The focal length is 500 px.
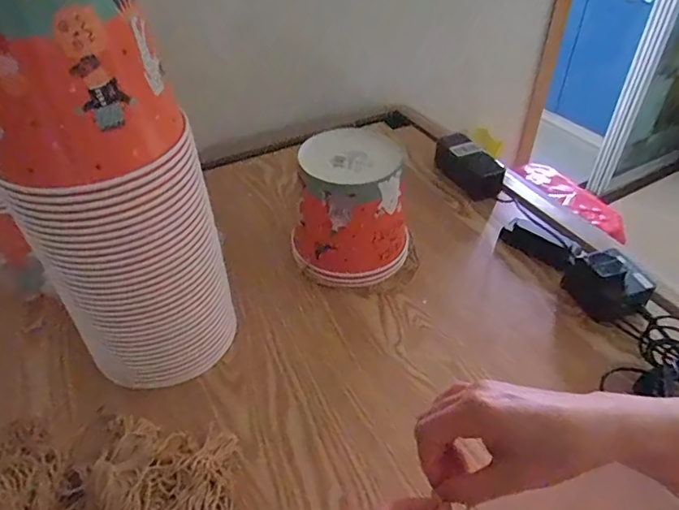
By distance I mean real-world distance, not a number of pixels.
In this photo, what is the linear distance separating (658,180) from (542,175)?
1447 mm

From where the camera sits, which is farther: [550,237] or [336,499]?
[550,237]

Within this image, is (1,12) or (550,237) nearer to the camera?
(1,12)

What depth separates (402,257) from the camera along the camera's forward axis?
689 millimetres

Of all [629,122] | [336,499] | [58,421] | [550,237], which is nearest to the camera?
[336,499]

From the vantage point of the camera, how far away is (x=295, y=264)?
689mm

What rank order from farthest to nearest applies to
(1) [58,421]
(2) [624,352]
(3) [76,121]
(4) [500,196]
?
(4) [500,196]
(2) [624,352]
(1) [58,421]
(3) [76,121]

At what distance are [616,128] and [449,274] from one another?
6.258ft

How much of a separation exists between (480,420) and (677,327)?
0.370m

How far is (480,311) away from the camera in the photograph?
633 mm

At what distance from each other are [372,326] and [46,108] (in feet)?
1.331

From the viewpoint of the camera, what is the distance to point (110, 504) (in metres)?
0.411

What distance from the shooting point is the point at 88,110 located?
0.354 meters

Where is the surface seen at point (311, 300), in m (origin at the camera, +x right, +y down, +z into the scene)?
(-0.036, 0.058, 0.646)

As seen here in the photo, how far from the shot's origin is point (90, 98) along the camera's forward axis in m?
0.351

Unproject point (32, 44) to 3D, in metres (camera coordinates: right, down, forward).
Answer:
(-0.195, -0.134, 0.319)

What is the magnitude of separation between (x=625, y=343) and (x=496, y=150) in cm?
88.6

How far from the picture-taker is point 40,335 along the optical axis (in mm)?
593

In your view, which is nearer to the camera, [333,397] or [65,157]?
[65,157]

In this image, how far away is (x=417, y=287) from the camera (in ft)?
2.160

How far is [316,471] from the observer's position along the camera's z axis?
48.5 cm

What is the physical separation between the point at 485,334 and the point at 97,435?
43.7 centimetres

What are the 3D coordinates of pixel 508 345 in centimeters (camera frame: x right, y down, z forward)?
(20.1, 10.7, 59.6)
